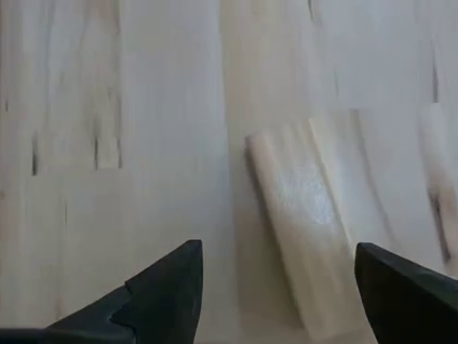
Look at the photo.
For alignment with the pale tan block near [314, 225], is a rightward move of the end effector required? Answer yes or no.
yes
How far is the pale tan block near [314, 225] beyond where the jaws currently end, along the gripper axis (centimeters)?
2.9 centimetres
